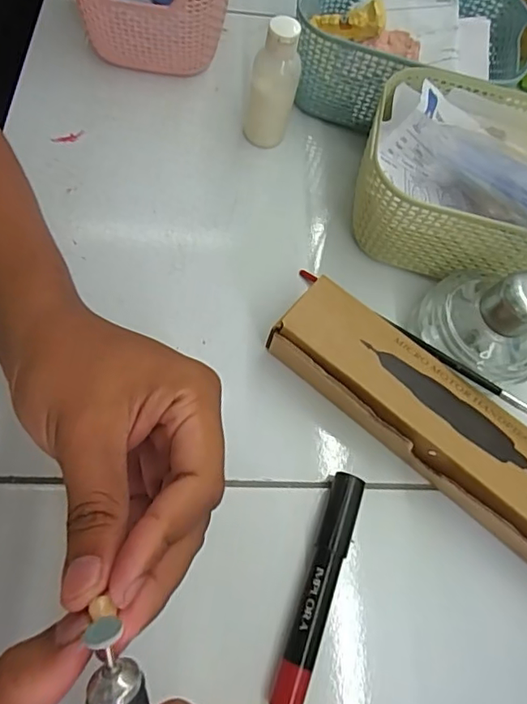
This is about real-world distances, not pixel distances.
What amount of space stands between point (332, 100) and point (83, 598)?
13.91 inches

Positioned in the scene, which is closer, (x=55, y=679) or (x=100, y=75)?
(x=55, y=679)

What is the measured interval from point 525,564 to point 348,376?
0.468 feet

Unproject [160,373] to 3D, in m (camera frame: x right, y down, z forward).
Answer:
(-0.042, 0.007, 0.216)

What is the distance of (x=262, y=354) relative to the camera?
34.0 cm

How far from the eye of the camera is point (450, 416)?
0.980ft

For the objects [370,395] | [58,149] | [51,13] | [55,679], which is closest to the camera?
[55,679]

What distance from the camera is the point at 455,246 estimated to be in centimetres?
31.8

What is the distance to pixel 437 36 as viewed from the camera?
387 mm

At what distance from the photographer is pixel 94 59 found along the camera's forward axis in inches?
16.08

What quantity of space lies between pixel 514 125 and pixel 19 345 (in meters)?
0.342

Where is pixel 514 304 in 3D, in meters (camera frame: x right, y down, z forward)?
(0.135, -0.028, 0.283)

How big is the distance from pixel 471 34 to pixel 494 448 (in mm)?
318

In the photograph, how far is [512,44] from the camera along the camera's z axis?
394mm

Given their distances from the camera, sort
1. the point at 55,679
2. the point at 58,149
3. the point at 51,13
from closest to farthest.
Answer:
the point at 55,679 → the point at 58,149 → the point at 51,13

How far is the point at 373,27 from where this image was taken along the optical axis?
1.198 feet

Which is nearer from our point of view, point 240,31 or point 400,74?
point 400,74

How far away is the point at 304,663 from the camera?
0.897ft

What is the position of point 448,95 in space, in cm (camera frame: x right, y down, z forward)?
(12.8, -17.8, 33.8)

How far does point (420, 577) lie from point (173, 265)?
23.7 centimetres

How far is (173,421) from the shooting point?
21.0 cm

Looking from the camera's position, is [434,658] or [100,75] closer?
[434,658]

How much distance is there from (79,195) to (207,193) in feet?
0.300
